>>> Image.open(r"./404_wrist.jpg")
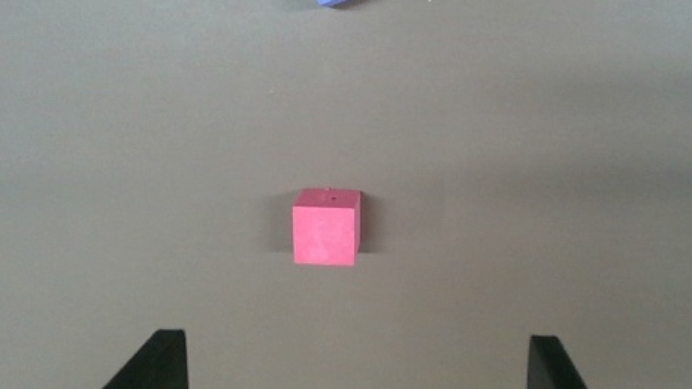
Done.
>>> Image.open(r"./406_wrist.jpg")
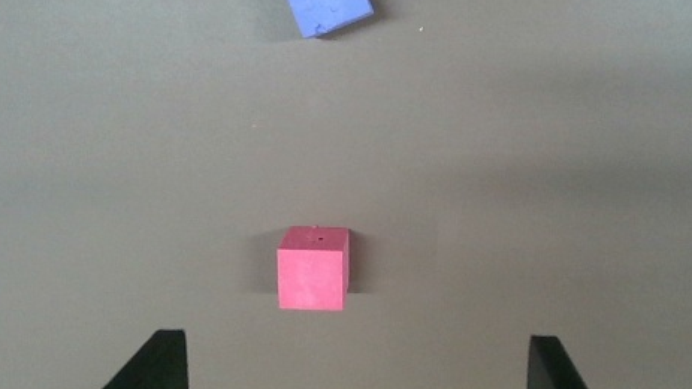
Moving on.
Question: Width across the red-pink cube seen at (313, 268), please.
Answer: 6.5 cm.

